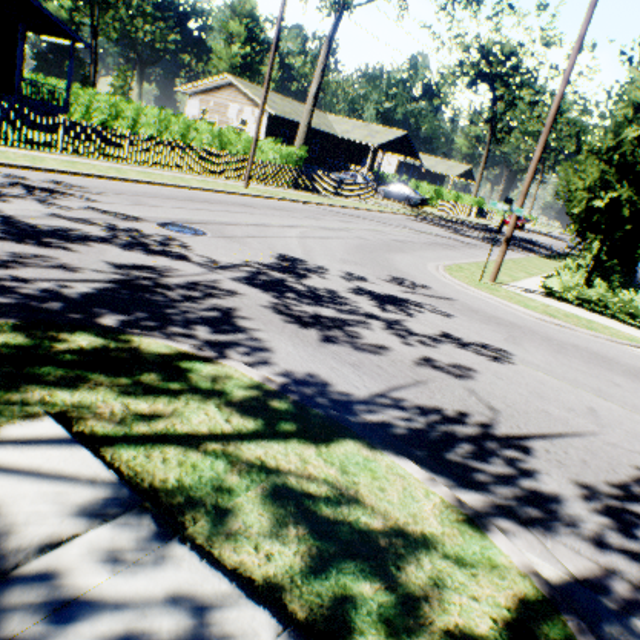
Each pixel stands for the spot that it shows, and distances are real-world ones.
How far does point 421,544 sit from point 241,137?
1128 inches

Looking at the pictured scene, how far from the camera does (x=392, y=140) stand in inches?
1915

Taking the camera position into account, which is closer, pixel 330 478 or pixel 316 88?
pixel 330 478

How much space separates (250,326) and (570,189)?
11.5 m

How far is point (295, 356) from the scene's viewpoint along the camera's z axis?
599cm

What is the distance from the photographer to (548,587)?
324 centimetres

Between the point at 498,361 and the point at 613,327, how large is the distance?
6.89m

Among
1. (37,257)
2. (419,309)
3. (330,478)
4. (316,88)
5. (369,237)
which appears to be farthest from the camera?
(316,88)

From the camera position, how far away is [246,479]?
354cm

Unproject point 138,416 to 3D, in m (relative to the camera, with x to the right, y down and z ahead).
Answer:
(-1.41, 0.75, 3.93)

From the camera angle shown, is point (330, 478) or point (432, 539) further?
point (330, 478)

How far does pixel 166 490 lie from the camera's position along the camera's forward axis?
3.26 metres

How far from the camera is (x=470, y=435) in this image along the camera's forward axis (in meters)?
5.18

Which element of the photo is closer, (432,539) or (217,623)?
(217,623)

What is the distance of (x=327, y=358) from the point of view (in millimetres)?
6212

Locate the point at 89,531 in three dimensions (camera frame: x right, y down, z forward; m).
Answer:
(-1.27, 1.17, 2.82)

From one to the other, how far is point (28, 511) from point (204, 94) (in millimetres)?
48713

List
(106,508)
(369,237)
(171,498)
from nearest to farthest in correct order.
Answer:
(106,508) < (171,498) < (369,237)

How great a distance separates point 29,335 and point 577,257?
3943 cm

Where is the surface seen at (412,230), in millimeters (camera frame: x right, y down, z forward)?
(4591, -4422, 23940)

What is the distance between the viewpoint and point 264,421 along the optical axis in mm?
4309

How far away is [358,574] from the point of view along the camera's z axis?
9.75 ft

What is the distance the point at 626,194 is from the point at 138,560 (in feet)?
46.6
